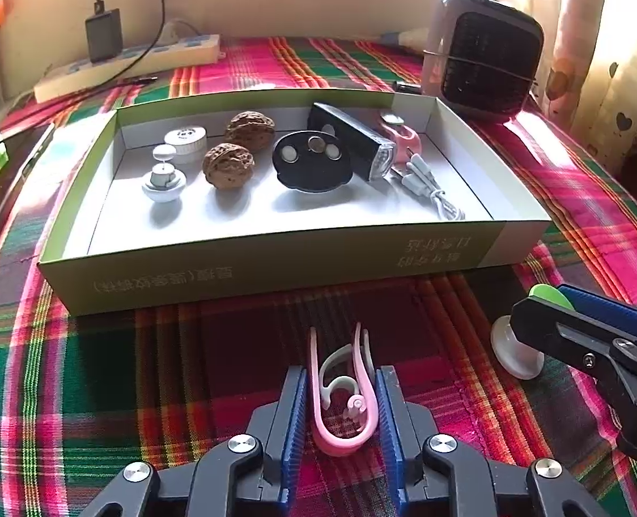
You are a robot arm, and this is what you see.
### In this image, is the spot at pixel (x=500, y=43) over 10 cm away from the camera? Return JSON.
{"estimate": true}

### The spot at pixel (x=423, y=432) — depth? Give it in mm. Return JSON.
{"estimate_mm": 80}

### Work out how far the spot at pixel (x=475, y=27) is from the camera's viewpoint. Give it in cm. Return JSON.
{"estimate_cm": 24.5}

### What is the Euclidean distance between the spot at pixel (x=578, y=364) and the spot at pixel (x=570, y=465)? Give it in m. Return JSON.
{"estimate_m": 0.062}

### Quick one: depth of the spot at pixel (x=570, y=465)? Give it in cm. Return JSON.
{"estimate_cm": 10.4}

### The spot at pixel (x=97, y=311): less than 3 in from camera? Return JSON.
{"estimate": false}

